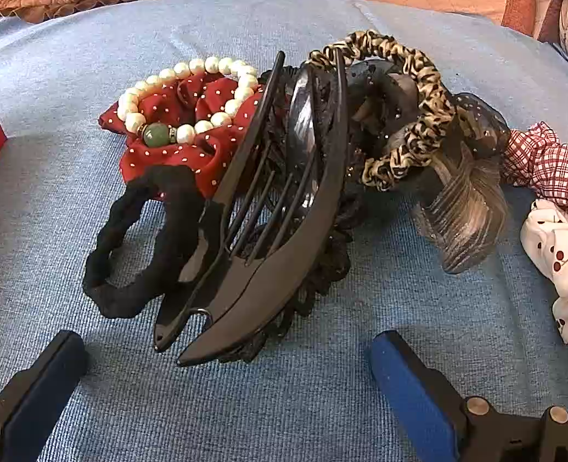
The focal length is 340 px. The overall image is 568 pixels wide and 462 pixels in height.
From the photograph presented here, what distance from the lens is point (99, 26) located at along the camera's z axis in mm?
256

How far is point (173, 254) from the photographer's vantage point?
0.087 meters

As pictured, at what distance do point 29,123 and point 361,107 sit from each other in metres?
0.196

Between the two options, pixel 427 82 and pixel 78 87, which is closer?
pixel 427 82

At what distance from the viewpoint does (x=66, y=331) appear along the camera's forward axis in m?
0.088

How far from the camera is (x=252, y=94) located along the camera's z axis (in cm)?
14.4

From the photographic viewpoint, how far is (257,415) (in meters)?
0.091

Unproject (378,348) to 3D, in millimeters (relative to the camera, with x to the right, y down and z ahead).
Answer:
(32, 37, 101)

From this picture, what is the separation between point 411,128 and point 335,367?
0.263 ft

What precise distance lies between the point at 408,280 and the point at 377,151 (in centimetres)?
5.0

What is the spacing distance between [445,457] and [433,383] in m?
0.022

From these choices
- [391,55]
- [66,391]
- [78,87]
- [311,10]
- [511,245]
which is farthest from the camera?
[311,10]

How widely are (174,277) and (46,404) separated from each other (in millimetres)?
53

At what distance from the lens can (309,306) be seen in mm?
108

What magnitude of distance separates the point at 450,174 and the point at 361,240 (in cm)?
4.5

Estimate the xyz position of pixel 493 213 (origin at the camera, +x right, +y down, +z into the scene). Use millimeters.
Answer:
(80, -7, 110)

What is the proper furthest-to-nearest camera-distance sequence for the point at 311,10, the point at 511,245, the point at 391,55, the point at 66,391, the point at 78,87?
the point at 311,10
the point at 78,87
the point at 511,245
the point at 391,55
the point at 66,391

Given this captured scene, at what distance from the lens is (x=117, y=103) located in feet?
0.488

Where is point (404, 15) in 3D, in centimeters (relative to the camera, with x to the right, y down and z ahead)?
(15.0, -24.7, 31.7)

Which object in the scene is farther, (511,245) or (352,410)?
(511,245)

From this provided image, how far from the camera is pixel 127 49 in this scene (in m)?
0.219

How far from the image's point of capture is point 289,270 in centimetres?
8.5

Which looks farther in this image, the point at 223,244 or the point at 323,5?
the point at 323,5
